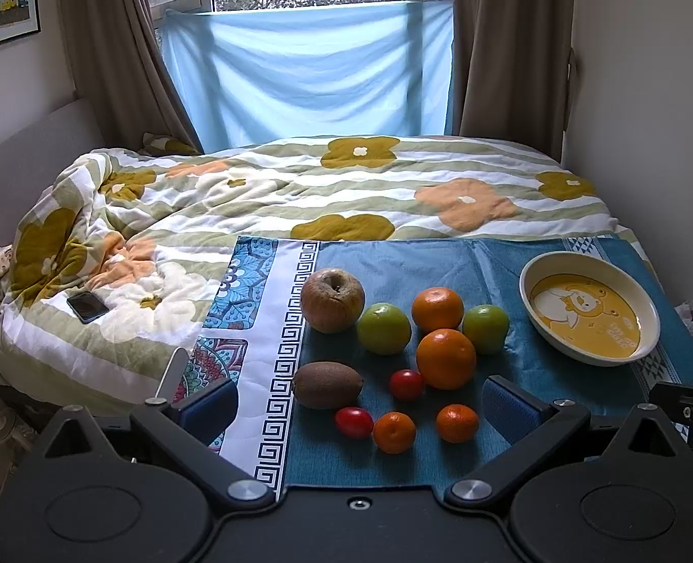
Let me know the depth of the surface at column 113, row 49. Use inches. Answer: Approximately 49.5 in.
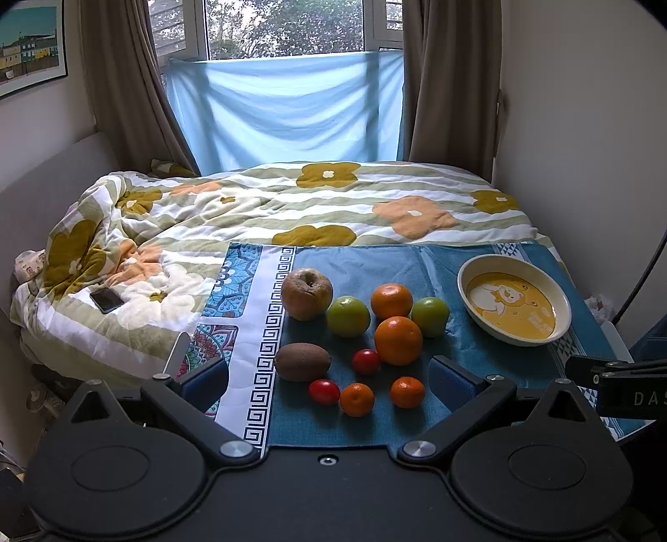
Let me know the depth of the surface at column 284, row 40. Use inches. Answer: Approximately 49.2 in.
